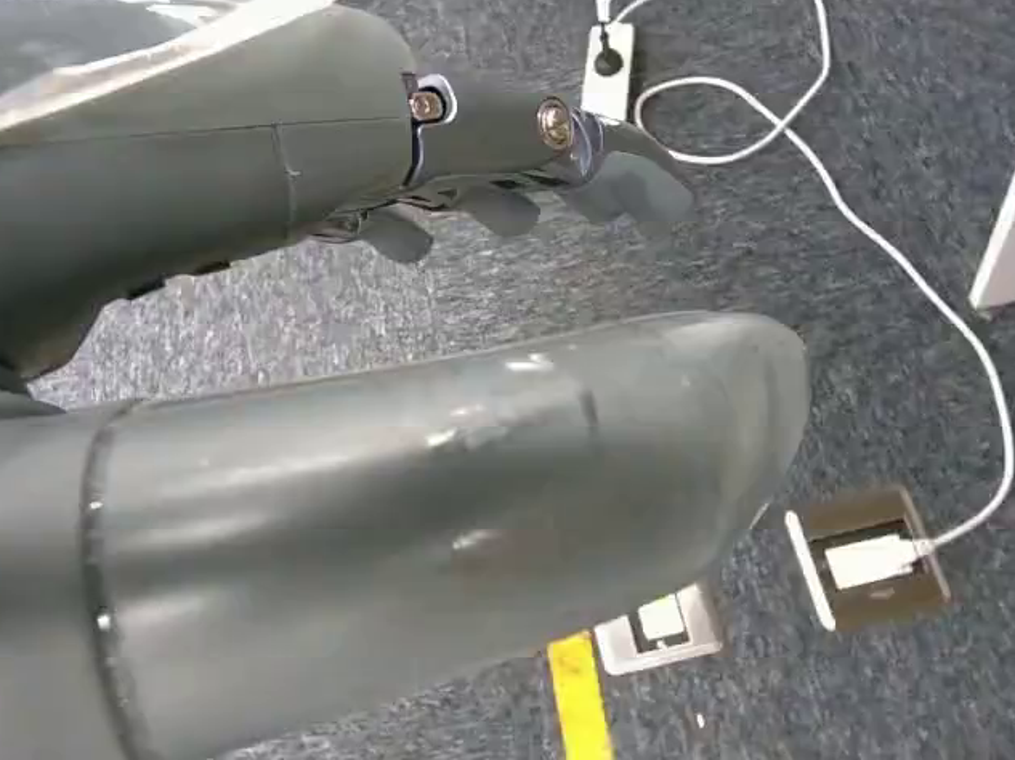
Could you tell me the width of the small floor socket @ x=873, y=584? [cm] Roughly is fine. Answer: 11
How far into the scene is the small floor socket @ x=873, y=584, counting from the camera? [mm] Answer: 655
